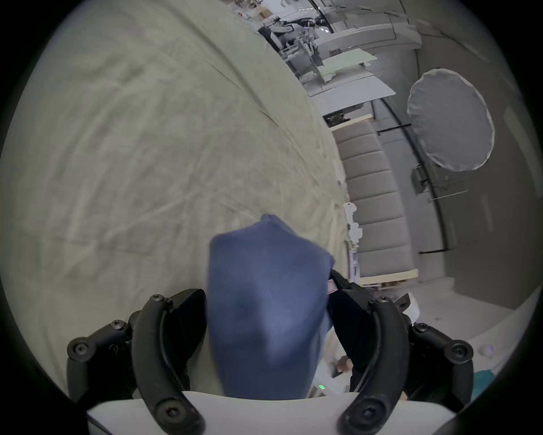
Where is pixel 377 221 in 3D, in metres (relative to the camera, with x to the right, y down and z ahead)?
(0.632, 0.017, 0.832)

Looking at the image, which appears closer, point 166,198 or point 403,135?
point 166,198

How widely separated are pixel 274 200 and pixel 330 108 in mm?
3047

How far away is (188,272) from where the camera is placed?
0.086 meters

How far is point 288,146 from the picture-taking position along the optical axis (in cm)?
26.8

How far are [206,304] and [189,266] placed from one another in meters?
0.029

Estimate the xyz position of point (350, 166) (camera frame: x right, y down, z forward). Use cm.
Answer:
(54.1, -35.3, 99.1)

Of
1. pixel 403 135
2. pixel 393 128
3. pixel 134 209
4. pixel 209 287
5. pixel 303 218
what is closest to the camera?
pixel 134 209

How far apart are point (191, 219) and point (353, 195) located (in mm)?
1044

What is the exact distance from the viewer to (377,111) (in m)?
6.391

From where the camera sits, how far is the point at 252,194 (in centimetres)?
15.6

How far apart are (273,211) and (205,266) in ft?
0.341

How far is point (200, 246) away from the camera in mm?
99

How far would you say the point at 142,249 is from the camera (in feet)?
0.215

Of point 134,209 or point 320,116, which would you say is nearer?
point 134,209

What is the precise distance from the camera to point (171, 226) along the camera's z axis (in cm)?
8.3

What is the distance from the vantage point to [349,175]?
98.6cm

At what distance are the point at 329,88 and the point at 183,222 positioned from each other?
3.908 meters

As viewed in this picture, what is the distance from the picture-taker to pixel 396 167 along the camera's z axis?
570.3 cm

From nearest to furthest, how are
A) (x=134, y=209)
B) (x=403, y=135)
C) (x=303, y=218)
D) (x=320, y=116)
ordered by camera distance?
(x=134, y=209), (x=303, y=218), (x=320, y=116), (x=403, y=135)

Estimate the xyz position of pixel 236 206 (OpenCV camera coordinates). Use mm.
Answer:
(-30, -10, 134)

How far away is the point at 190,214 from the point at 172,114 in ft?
0.259

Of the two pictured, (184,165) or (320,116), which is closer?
(184,165)
